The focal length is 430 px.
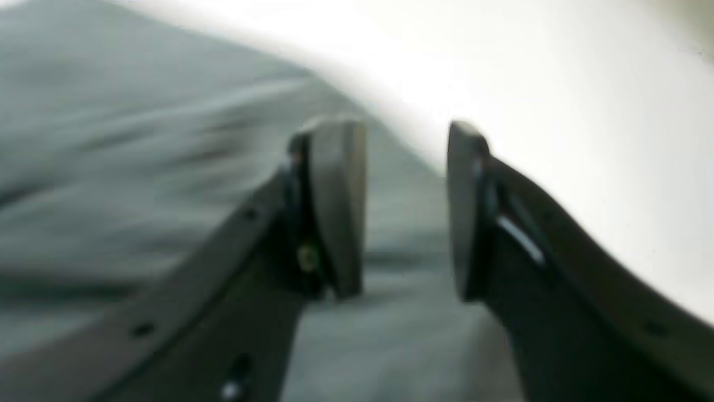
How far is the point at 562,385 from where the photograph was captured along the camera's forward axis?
67 mm

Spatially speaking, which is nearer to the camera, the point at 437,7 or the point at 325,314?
the point at 325,314

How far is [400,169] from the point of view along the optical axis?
9.72 inches

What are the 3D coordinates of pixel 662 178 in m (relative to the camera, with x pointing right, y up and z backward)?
(0.188, 0.014, -0.244)

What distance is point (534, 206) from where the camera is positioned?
8.0 centimetres

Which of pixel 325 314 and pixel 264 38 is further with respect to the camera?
pixel 264 38

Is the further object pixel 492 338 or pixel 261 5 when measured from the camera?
pixel 261 5

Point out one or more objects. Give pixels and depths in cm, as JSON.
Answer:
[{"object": "table", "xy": [606, 137], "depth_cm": 26.0}]

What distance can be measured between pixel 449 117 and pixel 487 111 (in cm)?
2.7

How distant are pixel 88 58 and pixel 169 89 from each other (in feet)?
0.20

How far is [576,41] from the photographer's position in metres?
0.31

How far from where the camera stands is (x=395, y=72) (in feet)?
0.94

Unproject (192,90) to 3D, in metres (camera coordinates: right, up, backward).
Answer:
(-0.100, 0.068, -0.272)

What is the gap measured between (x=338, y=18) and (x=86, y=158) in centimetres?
18.4

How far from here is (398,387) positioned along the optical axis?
0.628ft

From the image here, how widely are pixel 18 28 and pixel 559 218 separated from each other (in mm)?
355

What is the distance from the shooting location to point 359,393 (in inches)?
7.51

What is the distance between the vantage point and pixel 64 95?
10.57 inches
